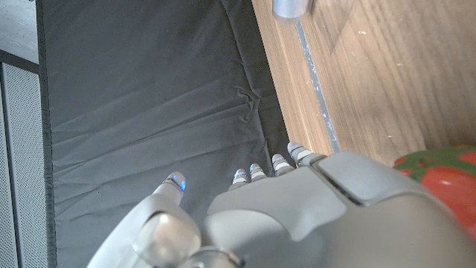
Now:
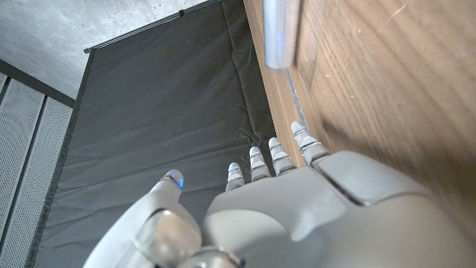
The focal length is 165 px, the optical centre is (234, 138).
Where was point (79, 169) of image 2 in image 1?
[71, 145]
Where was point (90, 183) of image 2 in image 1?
[86, 158]
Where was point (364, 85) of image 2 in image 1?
[425, 53]
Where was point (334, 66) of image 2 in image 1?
[376, 20]
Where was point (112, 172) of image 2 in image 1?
[107, 145]
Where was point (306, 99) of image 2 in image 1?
[323, 57]
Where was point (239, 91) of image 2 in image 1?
[231, 42]
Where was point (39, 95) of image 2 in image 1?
out of view
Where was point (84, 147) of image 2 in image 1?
[68, 121]
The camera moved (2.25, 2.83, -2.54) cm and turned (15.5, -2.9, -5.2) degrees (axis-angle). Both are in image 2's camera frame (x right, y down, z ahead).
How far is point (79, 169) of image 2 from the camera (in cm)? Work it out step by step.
Match in image 1: (71, 145)
Lens distortion: small
Corrected for the turn = (71, 145) rotated by (-15.5, 2.9, 5.2) degrees = (79, 175)
Disparity in y = 175 - 169 = 6 px, too small to triangulate
Estimated depth ~ 64.8 cm
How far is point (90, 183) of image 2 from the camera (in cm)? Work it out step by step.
Match in image 1: (86, 158)
Lens distortion: small
Corrected for the turn = (86, 158) rotated by (-15.5, 2.9, 5.2) degrees = (89, 190)
Disparity in y = 190 - 183 = 7 px, too small to triangulate
Estimated depth ~ 61.5 cm
